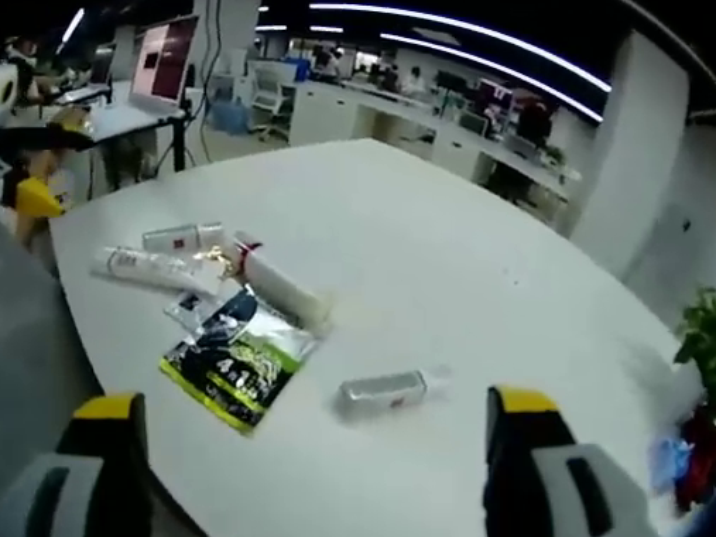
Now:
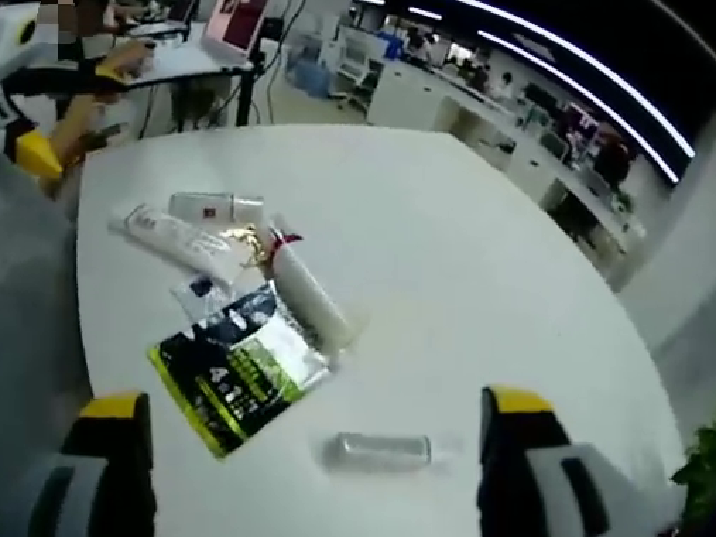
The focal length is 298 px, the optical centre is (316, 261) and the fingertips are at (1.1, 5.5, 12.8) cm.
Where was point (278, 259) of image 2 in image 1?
[248, 265]
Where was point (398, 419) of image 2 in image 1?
[388, 365]
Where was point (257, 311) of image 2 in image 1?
[242, 310]
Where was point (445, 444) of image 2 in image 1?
[438, 373]
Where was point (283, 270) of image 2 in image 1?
[254, 273]
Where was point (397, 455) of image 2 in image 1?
[398, 392]
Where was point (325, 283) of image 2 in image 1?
[293, 274]
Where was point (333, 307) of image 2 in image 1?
[305, 290]
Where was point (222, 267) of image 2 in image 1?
[203, 282]
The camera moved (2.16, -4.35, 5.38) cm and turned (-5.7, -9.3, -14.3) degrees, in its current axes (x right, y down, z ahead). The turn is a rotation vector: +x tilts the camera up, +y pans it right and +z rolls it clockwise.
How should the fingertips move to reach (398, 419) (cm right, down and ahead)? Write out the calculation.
Same point in image 1: (388, 365)
Lens distortion: too large to triangulate
Depth by eye ≈ 24.6 cm
Right of the camera ≈ 7.8 cm
Down from the camera ≈ 14.9 cm
From the fingertips = (right, down, depth) - fingertips = (7.8, 14.9, 24.6) - (1.1, 5.5, 12.8) = (6.7, 9.4, 11.8) cm
Between the fingers? no
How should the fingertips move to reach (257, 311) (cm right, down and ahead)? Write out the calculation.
Same point in image 1: (242, 310)
Lens distortion: small
With the camera's turn undone = (242, 310) rotated by (5.7, 9.3, 14.3) degrees = (286, 266)
Shift in y = 266 - 311 = -45 px
Pixels from centre = 266 - 261 = 5 px
Depth = (focal length × move down - pixels from centre × move ahead) / shift = (298 × (-4.35) - 5 × 5.38) / (-45) = (-1296.3 - 26.9) / (-45) = -1323.2 / (-45) = 29.4 cm
Right of the camera ≈ -6.0 cm
Down from the camera ≈ 5.1 cm
From the fingertips = (right, down, depth) - fingertips = (-6.0, 5.1, 29.4) - (1.1, 5.5, 12.8) = (-7.1, -0.4, 16.6) cm
Between the fingers? no
